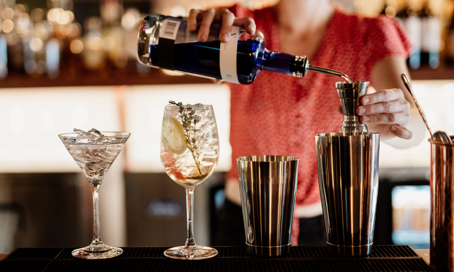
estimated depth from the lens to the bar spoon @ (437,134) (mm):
817
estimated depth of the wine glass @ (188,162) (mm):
901
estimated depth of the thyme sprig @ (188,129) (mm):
890
